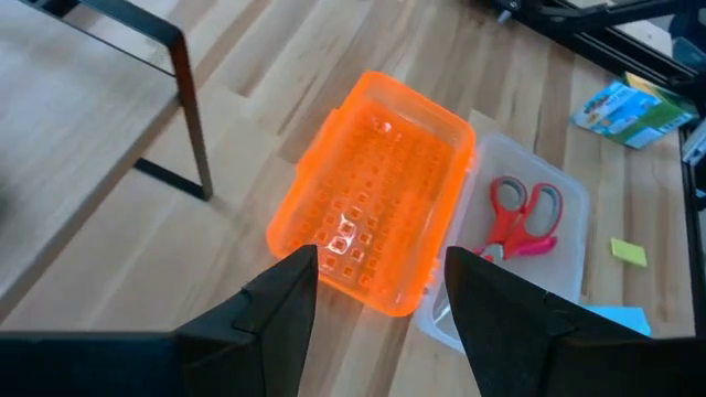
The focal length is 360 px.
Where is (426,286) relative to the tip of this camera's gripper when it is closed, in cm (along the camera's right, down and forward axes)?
(4.8, 5.0, 18.4)

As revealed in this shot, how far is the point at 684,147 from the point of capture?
51.2 cm

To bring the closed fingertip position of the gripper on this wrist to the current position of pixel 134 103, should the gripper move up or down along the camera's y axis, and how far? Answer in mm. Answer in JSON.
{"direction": "up", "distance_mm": 65}

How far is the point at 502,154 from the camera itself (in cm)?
38.6

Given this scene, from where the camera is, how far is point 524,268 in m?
0.360

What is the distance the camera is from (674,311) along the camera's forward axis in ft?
1.293

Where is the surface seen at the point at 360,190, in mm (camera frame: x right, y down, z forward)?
(5, -12, 347)

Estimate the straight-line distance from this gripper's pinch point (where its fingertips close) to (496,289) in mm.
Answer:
39

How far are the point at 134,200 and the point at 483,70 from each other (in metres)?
0.428

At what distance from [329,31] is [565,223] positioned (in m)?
0.340

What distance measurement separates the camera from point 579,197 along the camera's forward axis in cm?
37.6

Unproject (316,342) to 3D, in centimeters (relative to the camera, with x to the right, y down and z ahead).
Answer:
(-3.2, 11.3, 28.7)

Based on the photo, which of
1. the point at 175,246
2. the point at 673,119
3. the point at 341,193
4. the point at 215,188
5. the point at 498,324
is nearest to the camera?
the point at 498,324

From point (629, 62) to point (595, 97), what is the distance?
185mm

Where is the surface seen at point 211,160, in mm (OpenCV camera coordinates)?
(-130, -38, 322)

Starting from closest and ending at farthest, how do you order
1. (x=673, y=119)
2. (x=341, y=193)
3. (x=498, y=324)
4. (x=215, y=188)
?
(x=498, y=324) → (x=215, y=188) → (x=341, y=193) → (x=673, y=119)

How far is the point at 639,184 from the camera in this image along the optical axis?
18.13 inches

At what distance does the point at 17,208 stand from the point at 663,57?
0.799 metres

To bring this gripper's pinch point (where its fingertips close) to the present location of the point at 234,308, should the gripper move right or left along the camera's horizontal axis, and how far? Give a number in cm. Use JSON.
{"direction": "left", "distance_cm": 3.3}

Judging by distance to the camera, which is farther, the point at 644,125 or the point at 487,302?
the point at 644,125

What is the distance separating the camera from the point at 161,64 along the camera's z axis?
34.5 cm

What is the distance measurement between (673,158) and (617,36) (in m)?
0.207

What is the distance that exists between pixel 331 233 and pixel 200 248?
11.0cm

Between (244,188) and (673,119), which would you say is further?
(673,119)

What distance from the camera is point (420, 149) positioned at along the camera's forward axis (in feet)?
1.263

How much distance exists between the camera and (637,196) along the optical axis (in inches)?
17.75

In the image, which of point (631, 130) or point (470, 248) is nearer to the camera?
point (470, 248)
